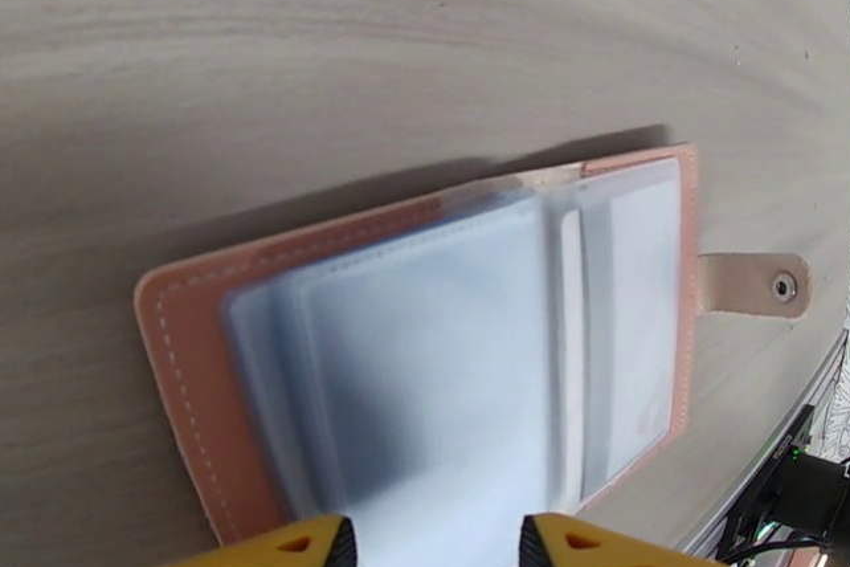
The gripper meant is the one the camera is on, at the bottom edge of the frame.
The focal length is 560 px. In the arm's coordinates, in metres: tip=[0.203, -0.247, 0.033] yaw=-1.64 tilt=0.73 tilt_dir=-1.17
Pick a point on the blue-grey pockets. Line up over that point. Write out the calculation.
Blue-grey pockets: pixel (428, 362)
Going straight down, the gripper lands at: (385, 516)
Gap right in the picture ≈ 0.009 m
Gap up in the picture ≈ 0.031 m
Picture right, in the arm's axes = (cos(yaw), sin(yaw)) = (cos(-1.64), sin(-1.64)) = (-0.069, -0.998)
Picture up, in the arm's axes = (-sin(yaw), cos(yaw)) = (0.998, -0.069)
Move = gap right × picture right + gap up × picture up = 0.009 × (-0.069, -0.998) + 0.031 × (0.998, -0.069) = (0.030, -0.011) m
Goal = tip + move = (0.203, -0.247) + (0.030, -0.011) = (0.233, -0.258) m
Length of the move = √(0.030² + (-0.011)²) = 0.032 m
Lined up before moving (within 0.02 m)? 0.032 ≥ 0.02, so no
